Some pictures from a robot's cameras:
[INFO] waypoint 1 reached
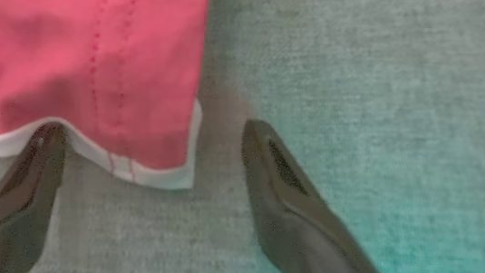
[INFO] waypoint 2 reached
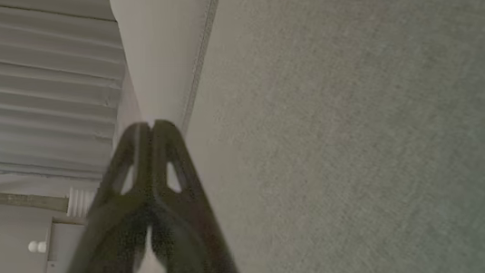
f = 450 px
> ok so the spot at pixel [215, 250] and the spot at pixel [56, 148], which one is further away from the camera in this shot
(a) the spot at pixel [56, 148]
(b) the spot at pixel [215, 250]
a
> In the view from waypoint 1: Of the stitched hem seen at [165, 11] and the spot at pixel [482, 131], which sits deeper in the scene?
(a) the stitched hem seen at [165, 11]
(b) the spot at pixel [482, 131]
b
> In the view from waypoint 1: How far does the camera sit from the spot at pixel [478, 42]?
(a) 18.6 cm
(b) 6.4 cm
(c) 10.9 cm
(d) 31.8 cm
c
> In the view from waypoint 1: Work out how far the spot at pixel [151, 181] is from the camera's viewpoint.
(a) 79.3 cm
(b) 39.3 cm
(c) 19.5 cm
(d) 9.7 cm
d
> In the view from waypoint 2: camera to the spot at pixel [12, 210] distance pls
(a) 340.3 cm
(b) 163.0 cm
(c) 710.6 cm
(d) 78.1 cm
a
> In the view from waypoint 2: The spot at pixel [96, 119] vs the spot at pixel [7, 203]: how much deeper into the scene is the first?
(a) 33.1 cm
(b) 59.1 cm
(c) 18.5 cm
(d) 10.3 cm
b
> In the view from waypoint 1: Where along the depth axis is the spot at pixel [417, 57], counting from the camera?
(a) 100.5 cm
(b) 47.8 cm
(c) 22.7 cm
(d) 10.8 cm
d
